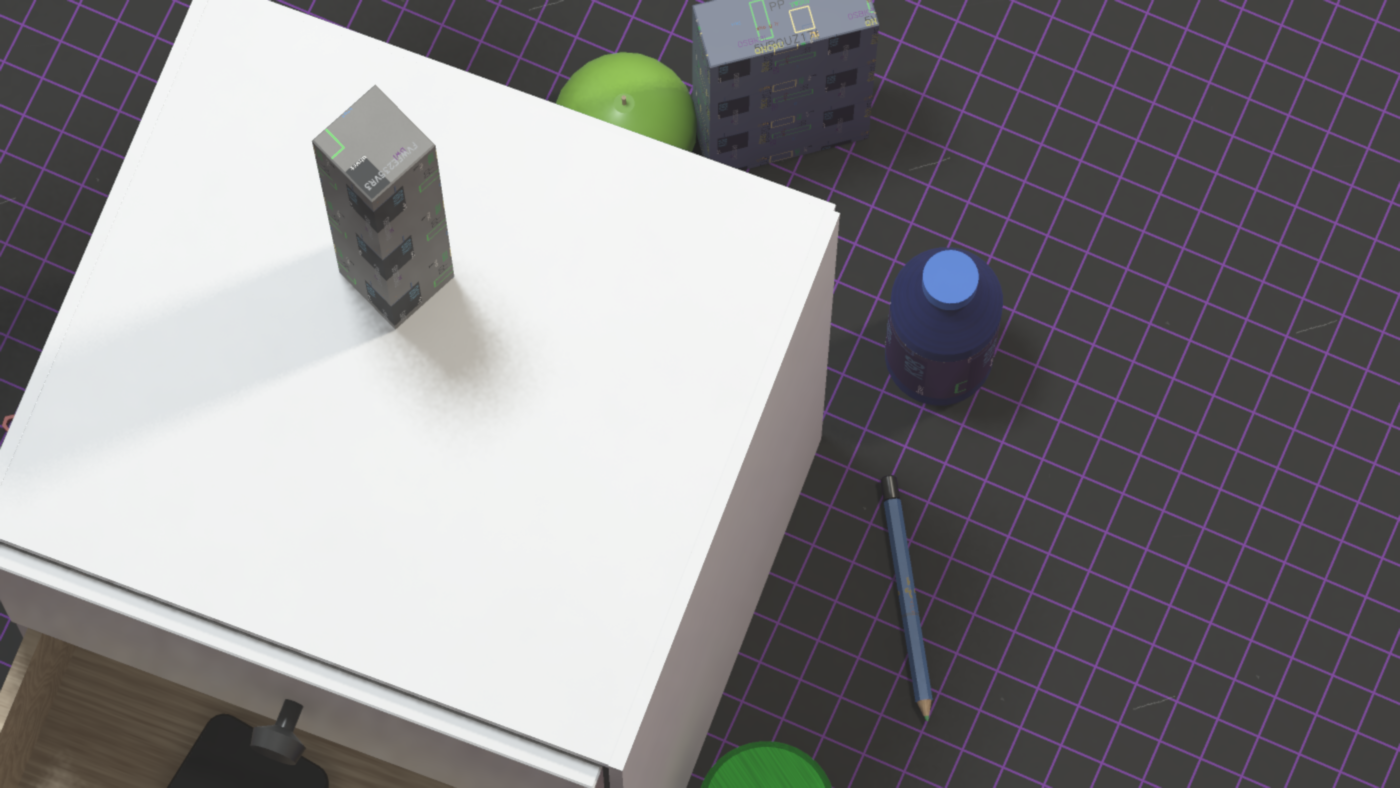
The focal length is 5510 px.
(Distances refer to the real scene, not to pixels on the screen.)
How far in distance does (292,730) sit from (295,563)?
0.317 ft

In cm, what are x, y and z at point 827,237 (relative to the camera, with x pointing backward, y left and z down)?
(-269.5, -6.2, -7.7)

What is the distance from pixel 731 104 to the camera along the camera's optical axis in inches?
119.01

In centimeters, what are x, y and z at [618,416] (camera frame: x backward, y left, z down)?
(-267.1, 4.0, 1.1)

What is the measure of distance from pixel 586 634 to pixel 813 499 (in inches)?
18.33

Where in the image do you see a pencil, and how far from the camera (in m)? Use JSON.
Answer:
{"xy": [906, 593], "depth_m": 3.064}

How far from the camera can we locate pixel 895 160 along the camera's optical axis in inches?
123.72

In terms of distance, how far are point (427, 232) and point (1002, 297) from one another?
0.513 metres

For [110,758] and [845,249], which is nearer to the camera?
[110,758]

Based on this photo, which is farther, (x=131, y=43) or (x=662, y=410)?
(x=131, y=43)

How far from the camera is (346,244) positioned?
2617 millimetres

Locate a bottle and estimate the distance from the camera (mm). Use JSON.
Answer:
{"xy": [943, 326], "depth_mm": 2990}

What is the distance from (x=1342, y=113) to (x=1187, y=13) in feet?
0.349

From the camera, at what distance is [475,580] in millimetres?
2648

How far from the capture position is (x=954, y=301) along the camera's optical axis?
2.966 m

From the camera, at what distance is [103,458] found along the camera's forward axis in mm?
2665

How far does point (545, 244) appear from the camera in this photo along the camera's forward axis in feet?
8.840

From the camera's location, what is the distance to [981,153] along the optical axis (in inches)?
123.77

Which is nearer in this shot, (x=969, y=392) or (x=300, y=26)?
(x=300, y=26)
